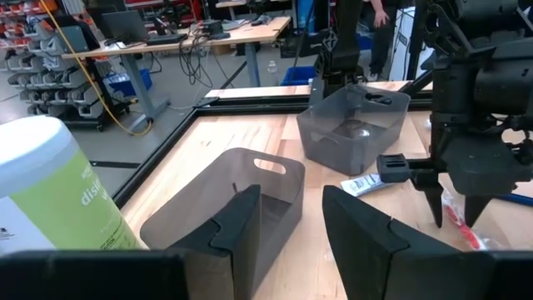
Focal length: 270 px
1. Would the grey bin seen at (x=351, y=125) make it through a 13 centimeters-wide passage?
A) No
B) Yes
A)
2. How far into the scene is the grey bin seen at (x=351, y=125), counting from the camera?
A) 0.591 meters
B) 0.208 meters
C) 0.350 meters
A)
